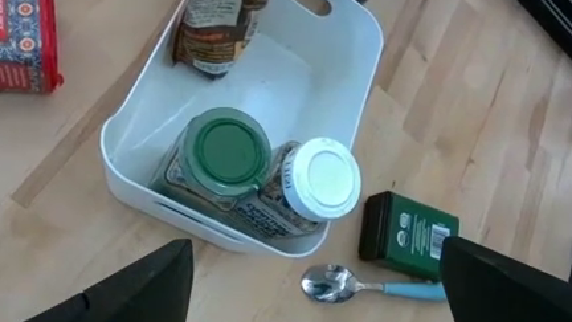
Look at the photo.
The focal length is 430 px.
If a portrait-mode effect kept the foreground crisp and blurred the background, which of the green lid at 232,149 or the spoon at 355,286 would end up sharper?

The green lid

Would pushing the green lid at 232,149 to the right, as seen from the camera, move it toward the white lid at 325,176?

Yes

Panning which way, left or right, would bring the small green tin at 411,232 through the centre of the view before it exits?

Right

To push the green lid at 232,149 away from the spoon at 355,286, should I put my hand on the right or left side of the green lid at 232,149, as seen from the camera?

Right

